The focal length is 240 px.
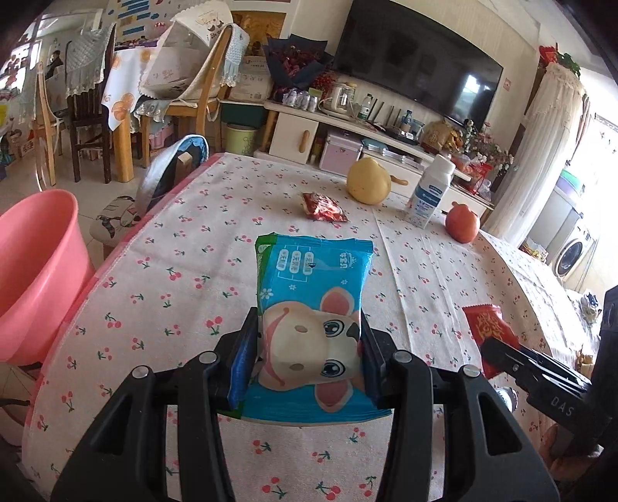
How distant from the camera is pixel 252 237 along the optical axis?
0.264 meters

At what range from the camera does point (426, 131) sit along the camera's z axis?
141.0cm

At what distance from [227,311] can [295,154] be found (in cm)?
135.2

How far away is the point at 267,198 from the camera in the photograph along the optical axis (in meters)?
0.336

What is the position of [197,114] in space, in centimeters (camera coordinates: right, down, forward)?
(-59.0, -75.3, 103.7)

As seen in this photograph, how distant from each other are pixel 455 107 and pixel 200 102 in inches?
67.08

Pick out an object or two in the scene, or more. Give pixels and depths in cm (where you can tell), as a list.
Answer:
- cartoon animal (309,351): 9.1 cm
- TV cabinet (348,128): 124.6 cm
- small red wrapper (323,202): 31.1 cm
- pink basin (35,270)

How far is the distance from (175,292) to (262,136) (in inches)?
57.91

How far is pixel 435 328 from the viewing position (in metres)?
0.226

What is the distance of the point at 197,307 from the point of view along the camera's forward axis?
17.9 centimetres

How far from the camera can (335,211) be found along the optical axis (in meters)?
0.326

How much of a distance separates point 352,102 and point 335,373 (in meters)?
1.671

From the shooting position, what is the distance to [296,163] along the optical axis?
140.5 cm

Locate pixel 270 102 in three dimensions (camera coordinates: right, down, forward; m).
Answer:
(-0.208, -0.892, 1.194)

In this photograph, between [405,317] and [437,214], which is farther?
[437,214]

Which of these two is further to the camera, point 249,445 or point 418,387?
point 249,445

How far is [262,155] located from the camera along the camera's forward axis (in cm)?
139.4

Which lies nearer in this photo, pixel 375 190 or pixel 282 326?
pixel 282 326
